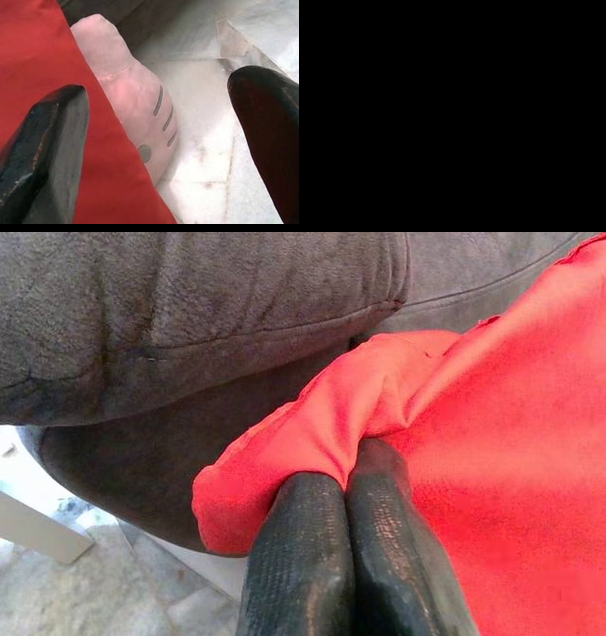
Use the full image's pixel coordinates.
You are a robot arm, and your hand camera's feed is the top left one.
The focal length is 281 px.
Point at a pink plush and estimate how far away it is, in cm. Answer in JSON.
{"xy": [134, 88], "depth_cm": 49.0}
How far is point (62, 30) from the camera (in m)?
0.32
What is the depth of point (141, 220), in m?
0.38
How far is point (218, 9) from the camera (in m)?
0.80
